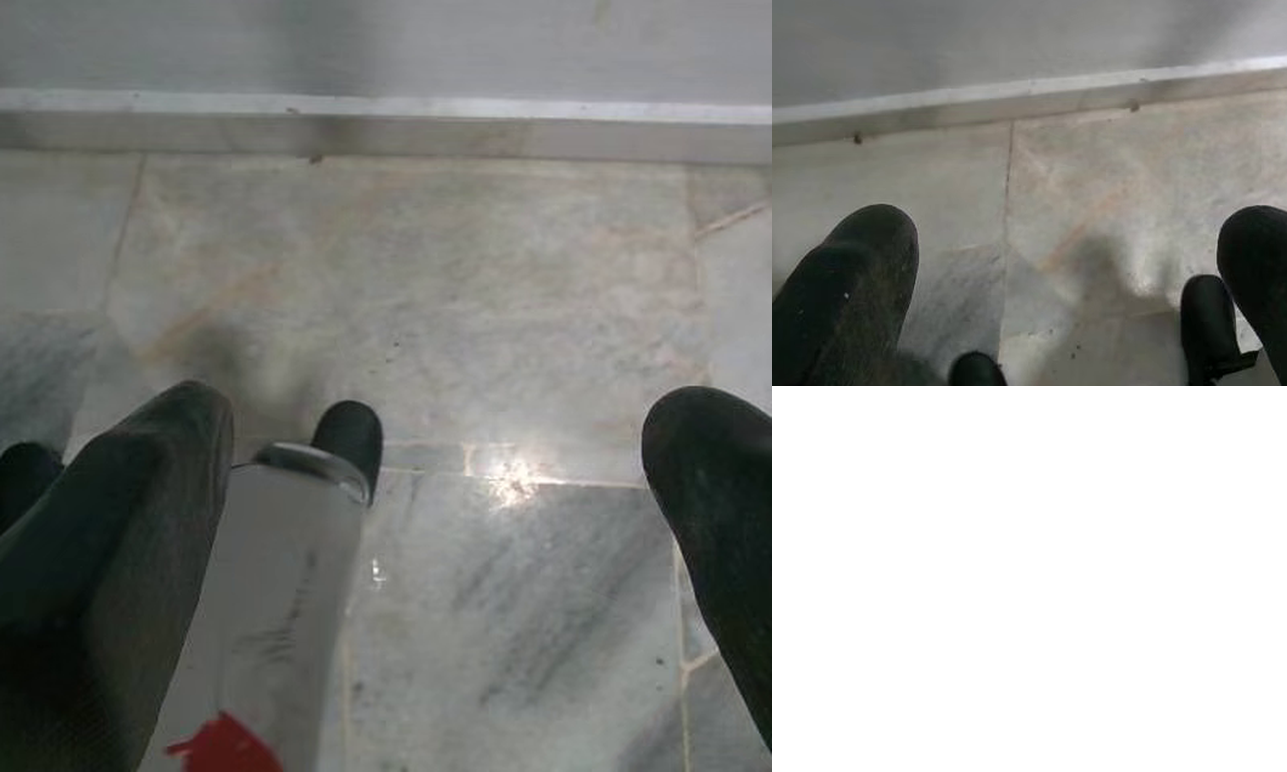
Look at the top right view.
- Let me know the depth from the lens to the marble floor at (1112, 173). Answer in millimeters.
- 690mm.
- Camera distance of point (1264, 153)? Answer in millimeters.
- 714mm.
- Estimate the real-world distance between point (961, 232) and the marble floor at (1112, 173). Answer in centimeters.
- 22.3cm.
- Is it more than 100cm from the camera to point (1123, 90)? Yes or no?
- No.
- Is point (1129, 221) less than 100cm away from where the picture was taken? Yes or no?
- Yes.
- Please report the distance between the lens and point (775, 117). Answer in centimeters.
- 58.3cm.
